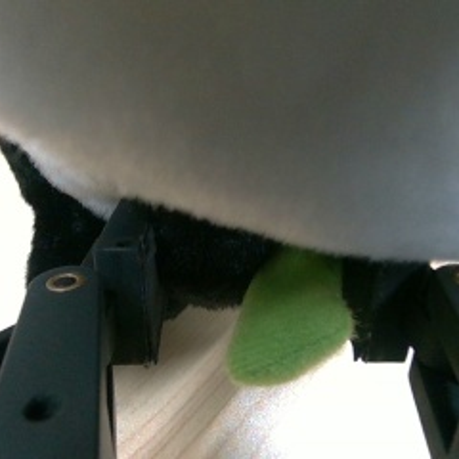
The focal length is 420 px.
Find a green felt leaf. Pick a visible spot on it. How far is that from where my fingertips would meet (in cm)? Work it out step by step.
Where the fingertips would meet: at (259, 253), depth ≈ 11.2 cm
Green felt leaf: at (297, 324), depth ≈ 8.1 cm
Forward = object depth - fingertip depth = 8.1 - 11.2 = -3.1 cm
Right of the fingertips ≈ 0.4 cm
Down from the fingertips ≈ 1.2 cm
Straight-line distance = √(forward² + right² + down²) = √((-3.1)² + 0.4² + 1.2²) = 3.3 cm
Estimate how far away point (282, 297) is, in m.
0.085
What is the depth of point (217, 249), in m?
0.092
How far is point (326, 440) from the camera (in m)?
0.120
